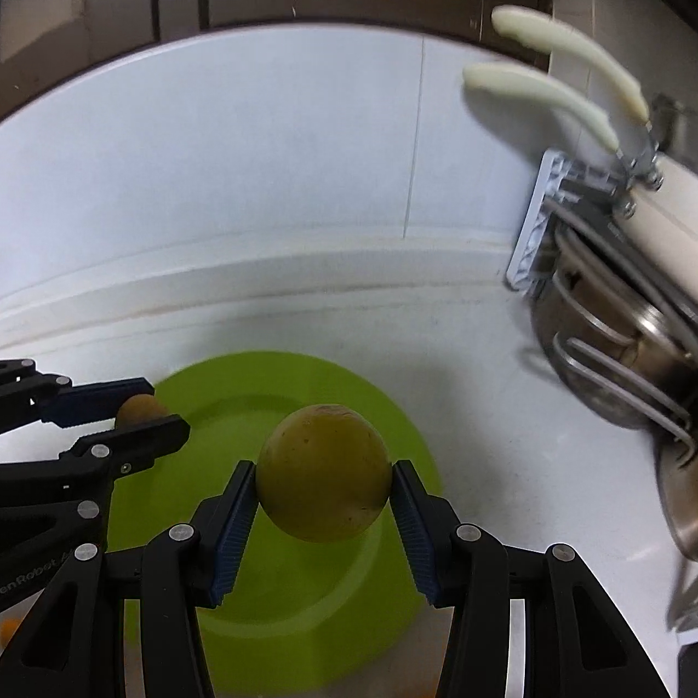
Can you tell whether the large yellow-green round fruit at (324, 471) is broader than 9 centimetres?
no
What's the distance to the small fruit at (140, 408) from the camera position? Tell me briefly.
The small fruit at (140, 408) sits about 14.4 centimetres away.
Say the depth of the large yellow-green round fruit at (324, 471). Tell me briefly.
Looks like 9.7 centimetres.
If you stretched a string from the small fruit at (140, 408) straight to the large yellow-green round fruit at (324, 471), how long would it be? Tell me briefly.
Straight line: 10.0 centimetres.
